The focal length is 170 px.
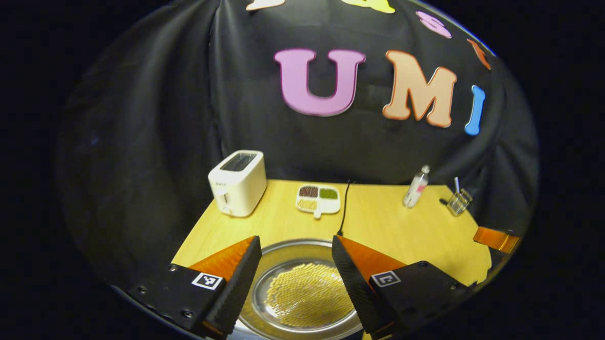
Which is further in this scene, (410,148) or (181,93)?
(410,148)

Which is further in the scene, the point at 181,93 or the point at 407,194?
the point at 407,194

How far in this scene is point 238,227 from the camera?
1.468 feet

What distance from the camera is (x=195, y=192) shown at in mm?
541

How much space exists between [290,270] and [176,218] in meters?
0.429

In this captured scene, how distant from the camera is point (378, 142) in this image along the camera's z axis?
1.864ft

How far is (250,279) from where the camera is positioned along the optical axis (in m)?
0.094

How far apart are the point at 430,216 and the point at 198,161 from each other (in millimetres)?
966

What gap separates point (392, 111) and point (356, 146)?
0.208m

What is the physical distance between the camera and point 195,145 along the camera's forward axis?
0.539 meters

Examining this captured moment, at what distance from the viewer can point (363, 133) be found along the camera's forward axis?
1.829ft

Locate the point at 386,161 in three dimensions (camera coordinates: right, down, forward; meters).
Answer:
(0.348, -0.037, 0.615)

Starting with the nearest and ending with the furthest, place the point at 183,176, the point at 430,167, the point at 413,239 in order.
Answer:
the point at 413,239
the point at 183,176
the point at 430,167

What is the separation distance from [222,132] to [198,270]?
0.673m

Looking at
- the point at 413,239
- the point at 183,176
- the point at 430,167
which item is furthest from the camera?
the point at 430,167

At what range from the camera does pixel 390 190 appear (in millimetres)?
662

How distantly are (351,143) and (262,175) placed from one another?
355mm

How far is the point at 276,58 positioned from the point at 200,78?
13.13 inches

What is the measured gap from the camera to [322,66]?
45.2 cm

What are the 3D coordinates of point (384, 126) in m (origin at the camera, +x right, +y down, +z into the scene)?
(0.302, -0.179, 0.529)

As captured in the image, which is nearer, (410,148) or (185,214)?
(185,214)

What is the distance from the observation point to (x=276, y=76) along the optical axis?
0.495m

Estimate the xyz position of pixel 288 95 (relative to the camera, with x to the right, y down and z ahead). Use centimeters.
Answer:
(-4.8, -29.8, 52.3)
